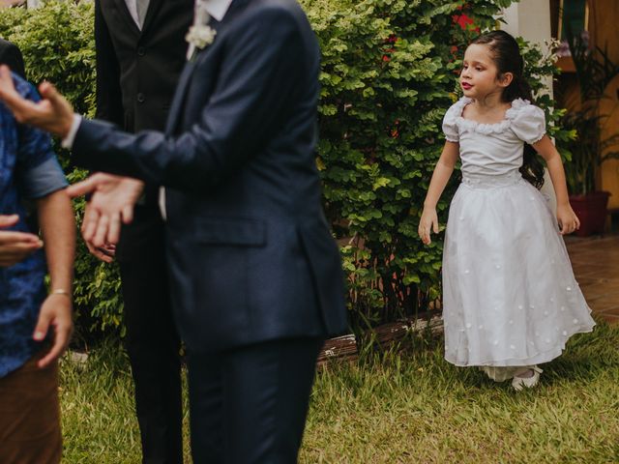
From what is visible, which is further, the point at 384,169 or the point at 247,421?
the point at 384,169

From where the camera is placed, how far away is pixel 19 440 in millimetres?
2053

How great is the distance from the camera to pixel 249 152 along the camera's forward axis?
6.23 ft

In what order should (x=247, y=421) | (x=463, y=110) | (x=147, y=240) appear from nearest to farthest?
(x=247, y=421)
(x=147, y=240)
(x=463, y=110)

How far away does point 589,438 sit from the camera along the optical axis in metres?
3.89

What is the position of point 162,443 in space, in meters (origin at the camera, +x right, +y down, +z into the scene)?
(-0.52, 0.75, 3.28)

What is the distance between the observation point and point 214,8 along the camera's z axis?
6.40 ft

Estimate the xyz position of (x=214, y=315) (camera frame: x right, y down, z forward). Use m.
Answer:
(-0.20, 0.18, 1.97)

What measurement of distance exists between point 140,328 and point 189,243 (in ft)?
4.46

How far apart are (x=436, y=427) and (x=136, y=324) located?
1.55m

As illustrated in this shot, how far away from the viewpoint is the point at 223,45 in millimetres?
1898

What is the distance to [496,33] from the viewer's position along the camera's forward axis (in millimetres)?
4738

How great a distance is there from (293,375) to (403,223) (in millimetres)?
3298

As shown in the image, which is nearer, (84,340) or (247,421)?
(247,421)

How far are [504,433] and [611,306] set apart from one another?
2950mm

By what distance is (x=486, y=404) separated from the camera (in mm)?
4379

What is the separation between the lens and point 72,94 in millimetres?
5180

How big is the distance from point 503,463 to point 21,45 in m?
3.46

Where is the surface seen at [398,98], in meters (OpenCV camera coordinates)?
(0.50, -0.75, 5.18)

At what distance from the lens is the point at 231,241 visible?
6.37ft

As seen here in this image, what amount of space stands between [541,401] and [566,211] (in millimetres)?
940

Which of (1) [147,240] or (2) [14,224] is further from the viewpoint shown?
(1) [147,240]

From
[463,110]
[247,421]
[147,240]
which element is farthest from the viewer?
[463,110]
